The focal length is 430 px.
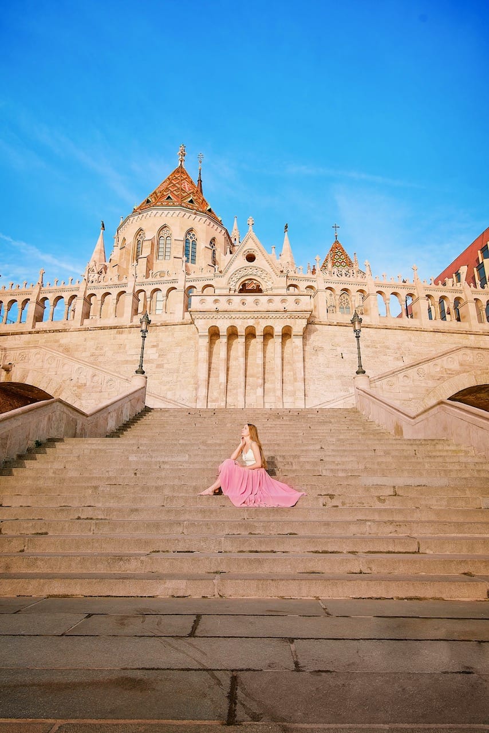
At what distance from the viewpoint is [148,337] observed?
2473cm

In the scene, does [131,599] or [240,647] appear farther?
[131,599]

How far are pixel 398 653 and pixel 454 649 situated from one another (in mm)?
390

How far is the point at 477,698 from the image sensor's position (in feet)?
7.16

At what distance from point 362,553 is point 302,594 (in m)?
1.21

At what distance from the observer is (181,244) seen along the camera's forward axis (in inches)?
1447

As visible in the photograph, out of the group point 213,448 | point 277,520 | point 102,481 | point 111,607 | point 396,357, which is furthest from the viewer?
point 396,357

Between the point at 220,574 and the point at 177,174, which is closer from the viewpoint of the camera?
the point at 220,574

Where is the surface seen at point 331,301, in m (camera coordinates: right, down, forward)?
(7.59, -5.68, 37.59)

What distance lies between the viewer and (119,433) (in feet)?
41.3

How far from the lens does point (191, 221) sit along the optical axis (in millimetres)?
38469

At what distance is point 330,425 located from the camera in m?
12.6

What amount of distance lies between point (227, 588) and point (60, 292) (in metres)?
28.1

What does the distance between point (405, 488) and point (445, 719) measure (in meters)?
5.13

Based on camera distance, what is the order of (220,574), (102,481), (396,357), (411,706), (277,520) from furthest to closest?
(396,357) > (102,481) > (277,520) > (220,574) > (411,706)

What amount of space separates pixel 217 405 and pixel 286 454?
42.2ft

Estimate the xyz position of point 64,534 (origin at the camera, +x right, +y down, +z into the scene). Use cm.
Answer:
(-231, 217, 554)

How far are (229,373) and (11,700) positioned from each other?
2074cm

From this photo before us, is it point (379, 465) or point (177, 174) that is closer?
point (379, 465)

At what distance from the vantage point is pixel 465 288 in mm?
27938

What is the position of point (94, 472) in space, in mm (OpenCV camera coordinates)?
(-2832, 2002, 8102)

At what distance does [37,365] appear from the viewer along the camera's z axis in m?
23.8

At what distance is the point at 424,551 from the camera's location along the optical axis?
16.6ft
